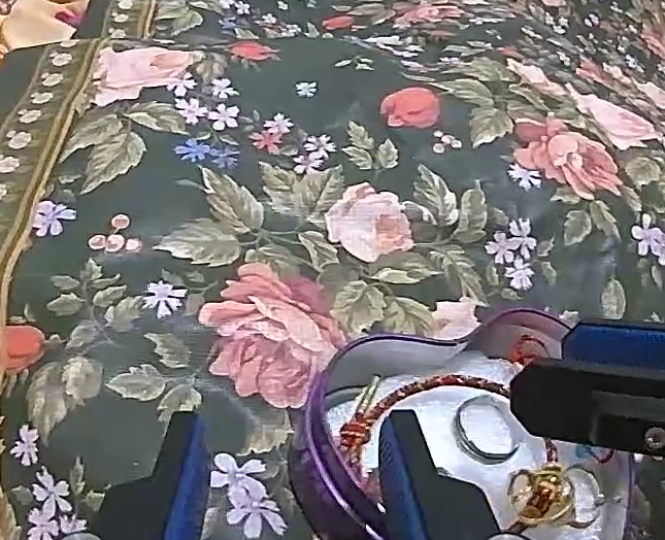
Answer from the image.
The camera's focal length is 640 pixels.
**Question:** Is pixel 32,318 set back farther from the camera than pixel 635,382?
[A] Yes
[B] No
**Answer:** A

**Question:** Depth of pixel 383,55 from the viewer?
[A] 33 centimetres
[B] 71 centimetres
[C] 343 centimetres
[D] 157 centimetres
**Answer:** A

**Question:** the depth at pixel 427,3?
[A] 52 centimetres
[B] 108 centimetres
**Answer:** A

**Question:** How far is pixel 280,466 from me, looking through this camera?
[A] 11 centimetres
[B] 28 centimetres
[C] 18 centimetres
**Answer:** C

**Question:** What is the true 3D distance from pixel 427,3 to pixel 635,382?
[A] 103 centimetres
[B] 48 centimetres
[C] 22 centimetres
[D] 222 centimetres
**Answer:** B

**Question:** How much distance lies between pixel 383,55 and pixel 662,436, point to point?
[A] 95 centimetres
[B] 14 centimetres
[C] 50 centimetres
[D] 26 centimetres
**Answer:** D

**Question:** For this image, determine the depth of pixel 113,352.
[A] 19 centimetres
[B] 28 centimetres
[C] 40 centimetres
**Answer:** A

